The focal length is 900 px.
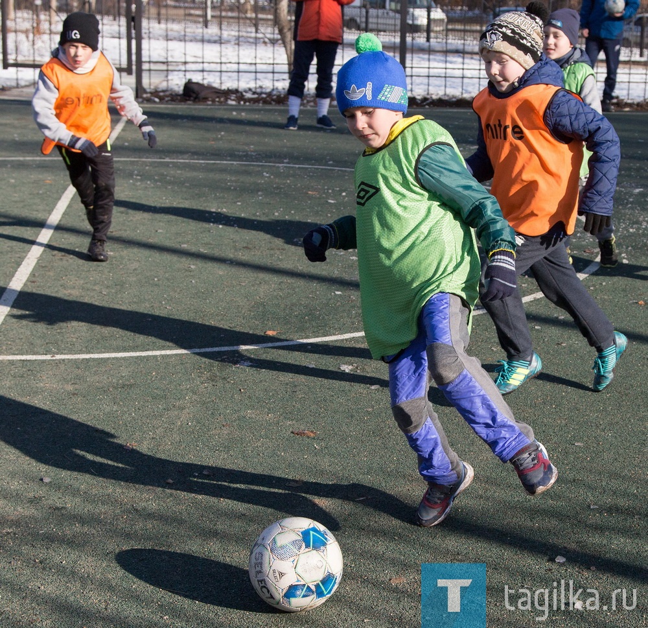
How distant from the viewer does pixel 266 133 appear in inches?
545

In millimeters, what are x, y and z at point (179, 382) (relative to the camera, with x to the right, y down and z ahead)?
(-818, 386, 5117)

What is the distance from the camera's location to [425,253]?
3.45m

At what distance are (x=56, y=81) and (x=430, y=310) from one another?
4.86m

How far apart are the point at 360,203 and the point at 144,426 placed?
173 centimetres

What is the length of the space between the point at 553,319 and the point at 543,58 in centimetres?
212

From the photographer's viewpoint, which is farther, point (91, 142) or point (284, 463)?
point (91, 142)

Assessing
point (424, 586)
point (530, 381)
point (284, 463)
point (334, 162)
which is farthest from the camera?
point (334, 162)

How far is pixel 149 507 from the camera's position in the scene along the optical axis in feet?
12.4

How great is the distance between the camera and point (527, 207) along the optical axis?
471 cm

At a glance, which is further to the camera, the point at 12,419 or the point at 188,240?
the point at 188,240

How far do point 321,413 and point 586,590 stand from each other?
1.83 m

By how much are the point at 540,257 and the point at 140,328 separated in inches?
105

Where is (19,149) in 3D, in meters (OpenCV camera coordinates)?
(-4.08, -2.20, 12.09)

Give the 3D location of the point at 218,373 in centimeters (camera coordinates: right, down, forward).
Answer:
(-62, 35, 525)

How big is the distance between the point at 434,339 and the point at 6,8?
700 inches

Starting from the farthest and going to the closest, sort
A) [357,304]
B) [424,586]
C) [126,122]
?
[126,122] > [357,304] > [424,586]

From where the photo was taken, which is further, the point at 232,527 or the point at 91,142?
the point at 91,142

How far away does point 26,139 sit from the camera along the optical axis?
42.1 ft

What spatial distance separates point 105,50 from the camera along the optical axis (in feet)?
80.9

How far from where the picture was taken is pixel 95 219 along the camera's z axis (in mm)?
7473

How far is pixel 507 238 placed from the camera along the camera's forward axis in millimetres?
3285

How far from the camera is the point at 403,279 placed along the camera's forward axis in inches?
137
